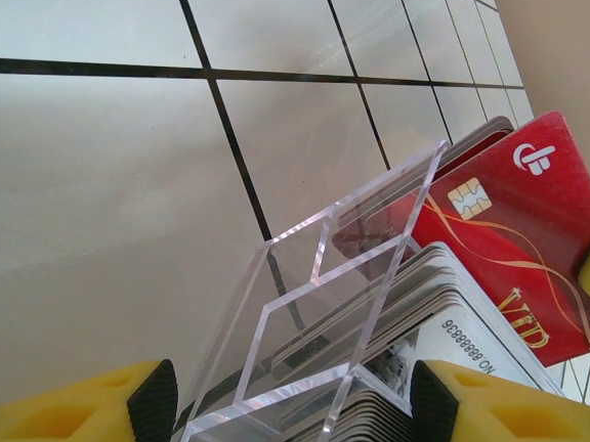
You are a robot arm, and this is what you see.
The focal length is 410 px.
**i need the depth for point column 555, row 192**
Looks like 0.103 meters.

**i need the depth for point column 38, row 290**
Looks like 0.091 meters.

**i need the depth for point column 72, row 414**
Looks like 0.069 meters.

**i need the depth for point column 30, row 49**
Looks like 0.103 meters.

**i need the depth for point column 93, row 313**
Looks like 0.098 meters.

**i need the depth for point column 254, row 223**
Looks like 0.142 meters.

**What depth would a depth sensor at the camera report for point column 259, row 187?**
Maybe 0.148 meters.

